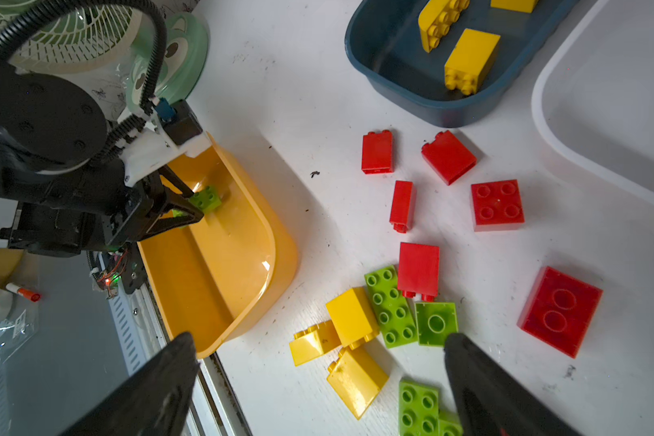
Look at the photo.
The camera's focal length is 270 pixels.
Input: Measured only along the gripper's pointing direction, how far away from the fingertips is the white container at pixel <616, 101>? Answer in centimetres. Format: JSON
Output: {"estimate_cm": 16.7}
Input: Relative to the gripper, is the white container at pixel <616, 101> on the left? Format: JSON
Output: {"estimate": false}
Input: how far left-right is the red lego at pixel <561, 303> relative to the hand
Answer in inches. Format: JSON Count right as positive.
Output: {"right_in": 7.1}
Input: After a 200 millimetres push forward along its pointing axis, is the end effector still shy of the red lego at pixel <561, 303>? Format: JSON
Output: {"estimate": false}
